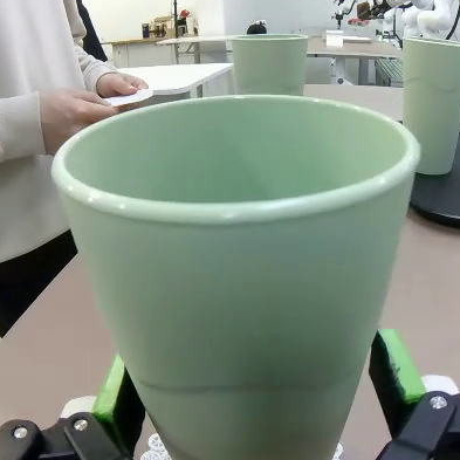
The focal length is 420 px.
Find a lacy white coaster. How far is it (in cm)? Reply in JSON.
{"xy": [152, 458], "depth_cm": 17.6}
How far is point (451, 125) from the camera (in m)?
0.448
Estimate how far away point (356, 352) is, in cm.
8.5
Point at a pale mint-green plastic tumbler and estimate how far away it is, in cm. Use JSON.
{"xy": [269, 60], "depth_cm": 42.5}
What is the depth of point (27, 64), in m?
0.484
